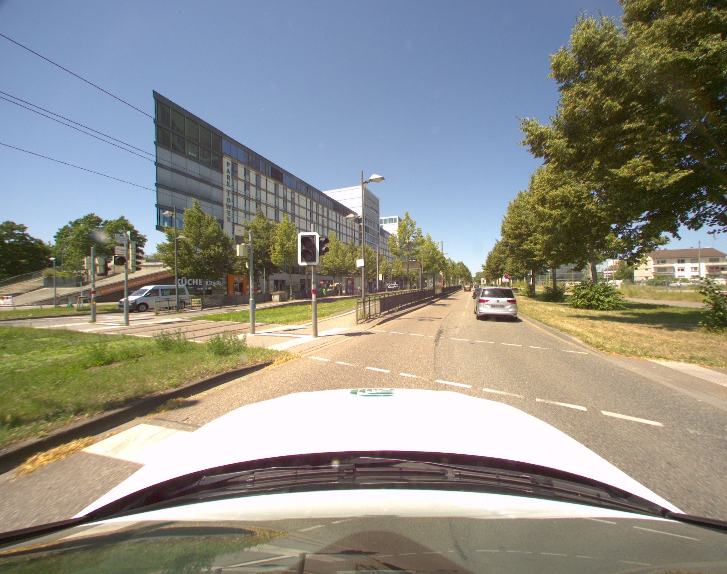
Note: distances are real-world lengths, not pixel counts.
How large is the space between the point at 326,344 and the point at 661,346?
8.45 m

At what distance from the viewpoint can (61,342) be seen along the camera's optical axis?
26.7ft

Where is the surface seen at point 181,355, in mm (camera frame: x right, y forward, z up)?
(-3854, 5611, -1433)

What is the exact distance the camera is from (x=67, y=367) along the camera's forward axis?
5.37 metres

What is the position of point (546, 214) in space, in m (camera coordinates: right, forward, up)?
(11.92, 18.26, 4.69)

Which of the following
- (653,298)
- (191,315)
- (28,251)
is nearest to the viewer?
(191,315)

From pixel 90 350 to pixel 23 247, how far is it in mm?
66388

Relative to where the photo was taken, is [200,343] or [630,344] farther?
[630,344]

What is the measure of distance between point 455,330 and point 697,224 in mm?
6517

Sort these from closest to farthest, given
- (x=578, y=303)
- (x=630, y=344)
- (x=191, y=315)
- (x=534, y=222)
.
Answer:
1. (x=630, y=344)
2. (x=191, y=315)
3. (x=578, y=303)
4. (x=534, y=222)

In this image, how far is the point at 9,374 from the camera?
4975mm

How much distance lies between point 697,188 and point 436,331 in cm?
1015

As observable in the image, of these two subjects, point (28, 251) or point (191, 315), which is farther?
point (28, 251)

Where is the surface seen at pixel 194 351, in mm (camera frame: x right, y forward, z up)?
(-3785, 5919, -1430)

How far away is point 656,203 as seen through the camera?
965 centimetres

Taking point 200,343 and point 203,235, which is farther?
point 203,235

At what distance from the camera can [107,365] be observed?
549cm

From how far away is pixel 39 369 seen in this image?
17.2 feet

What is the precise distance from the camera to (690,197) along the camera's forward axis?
30.4 feet

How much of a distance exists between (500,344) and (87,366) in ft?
31.3

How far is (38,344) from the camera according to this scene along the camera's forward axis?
7.71 meters

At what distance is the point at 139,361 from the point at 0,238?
65.1 meters

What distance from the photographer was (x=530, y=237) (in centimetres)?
2528
